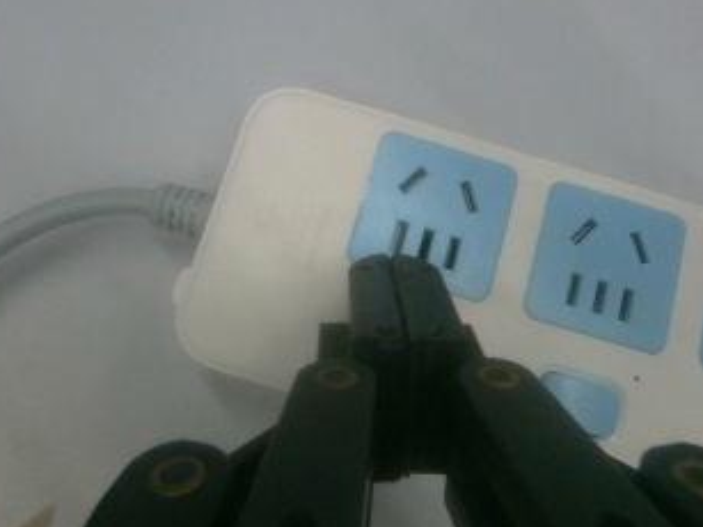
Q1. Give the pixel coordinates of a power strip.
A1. column 594, row 253

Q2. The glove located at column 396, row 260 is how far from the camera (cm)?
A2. I can't tell, because I don't see any glove.

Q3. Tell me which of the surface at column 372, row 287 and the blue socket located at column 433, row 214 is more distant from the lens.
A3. The blue socket located at column 433, row 214 sits farther back.

